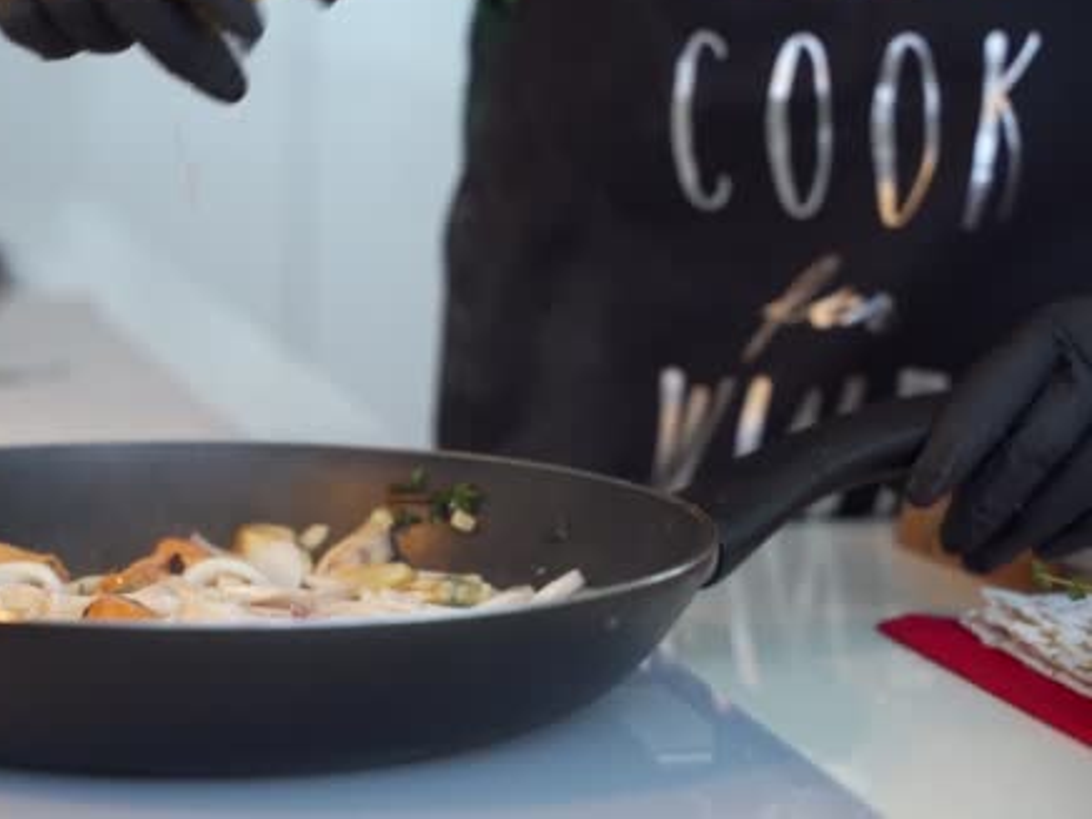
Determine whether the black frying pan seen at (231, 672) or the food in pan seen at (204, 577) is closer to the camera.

The black frying pan is the nearer one.

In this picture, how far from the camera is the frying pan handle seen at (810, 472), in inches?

Around 37.2 inches.

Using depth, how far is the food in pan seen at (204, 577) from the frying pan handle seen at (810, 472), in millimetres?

The distance is about 175 millimetres.

